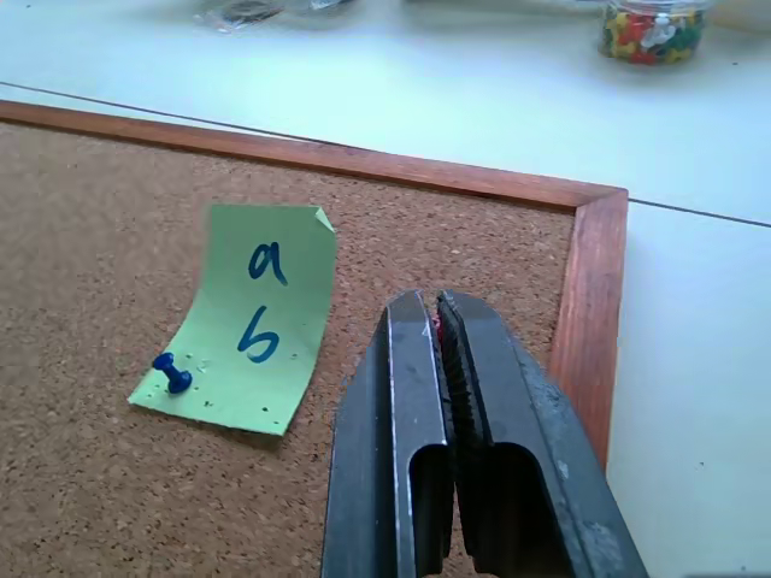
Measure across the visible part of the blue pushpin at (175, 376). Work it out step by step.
Real span ≈ 1.3 cm
Edges: (161, 354), (184, 390)
Apparent span = √((184 - 161)² + (390 - 354)²) = 43 px
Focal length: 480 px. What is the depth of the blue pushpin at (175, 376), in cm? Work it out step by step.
Depth = focal length × real span / apparent span = 480 × 1.3 / 43 = 14.5 cm
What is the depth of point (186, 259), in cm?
18.2
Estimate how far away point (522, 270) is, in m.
0.164
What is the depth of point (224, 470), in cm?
12.4
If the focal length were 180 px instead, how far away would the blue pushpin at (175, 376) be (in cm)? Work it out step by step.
Depth = focal length × real span / apparent span = 180 × 1.3 / 43 = 5.4 cm
